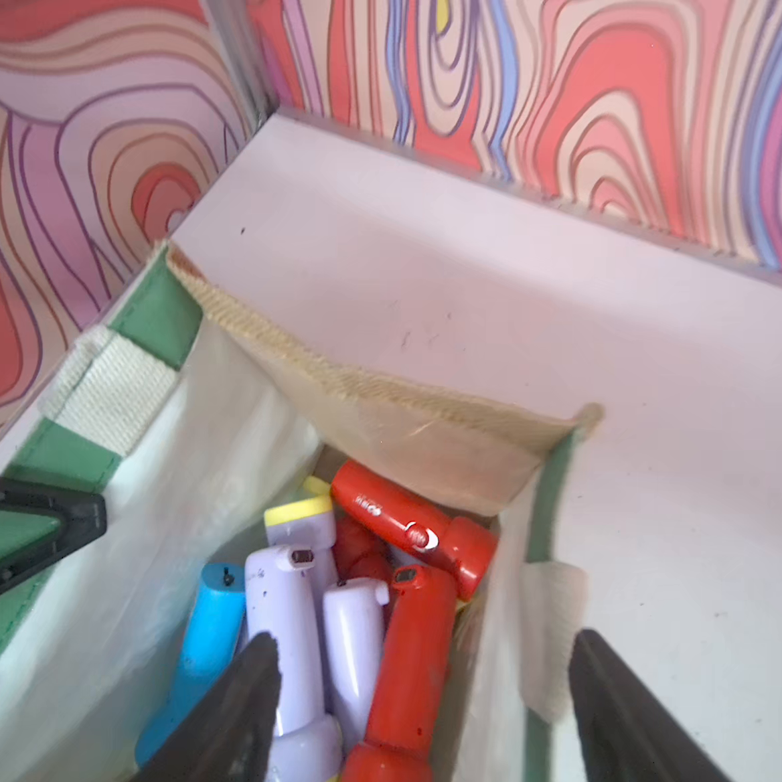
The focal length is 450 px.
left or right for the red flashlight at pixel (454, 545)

Right

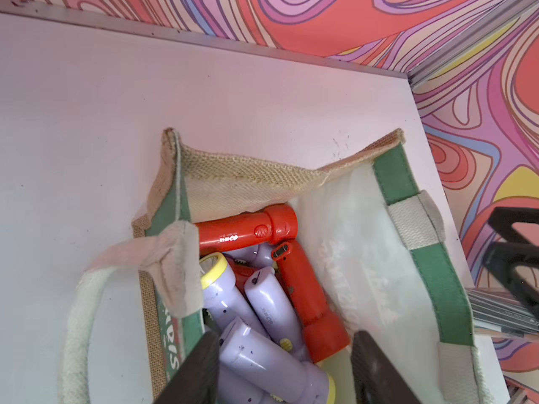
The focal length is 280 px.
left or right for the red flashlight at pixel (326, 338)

Right

